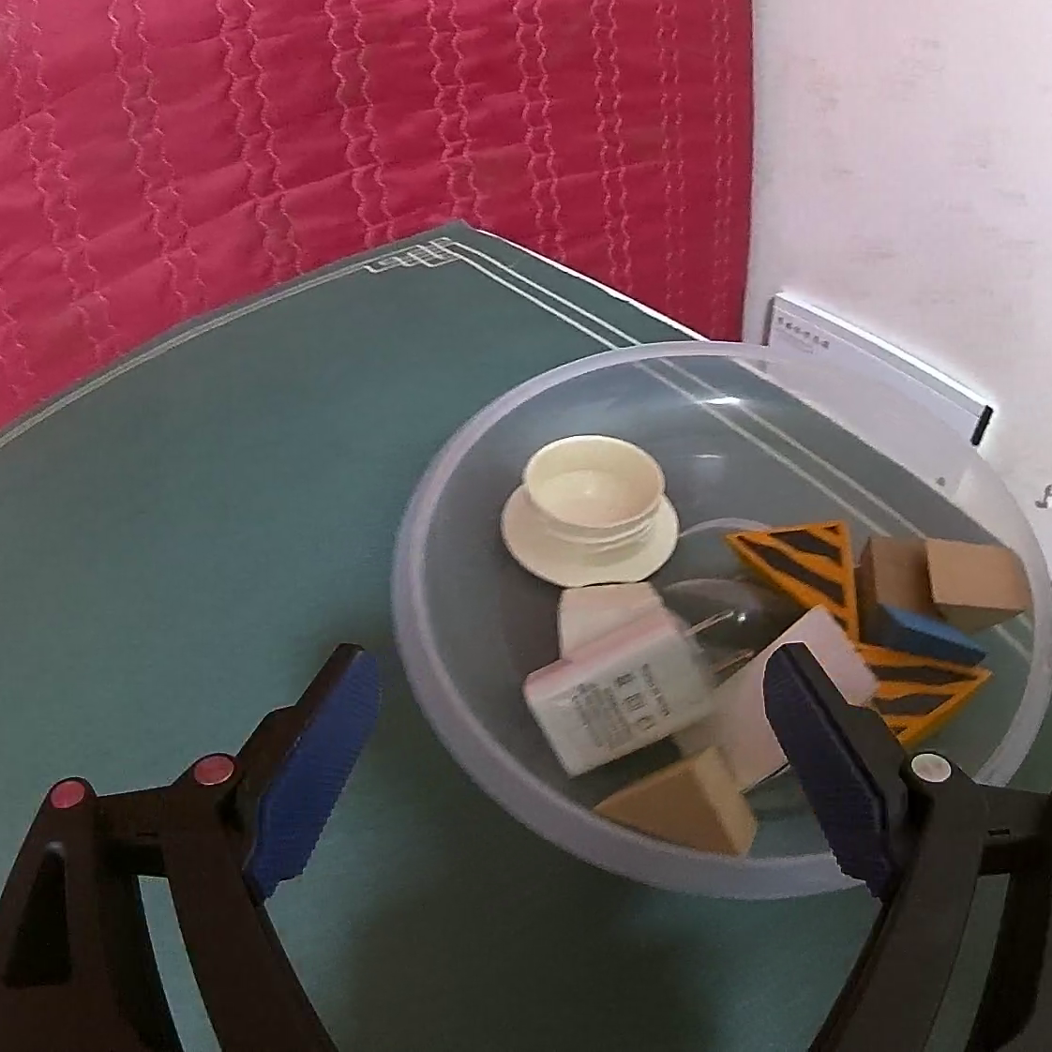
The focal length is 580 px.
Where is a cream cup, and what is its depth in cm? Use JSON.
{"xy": [595, 490], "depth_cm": 20.5}
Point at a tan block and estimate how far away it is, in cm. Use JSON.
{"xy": [981, 584], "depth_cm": 16.0}
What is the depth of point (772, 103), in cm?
68.1
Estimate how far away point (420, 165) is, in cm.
50.1
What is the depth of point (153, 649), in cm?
18.2
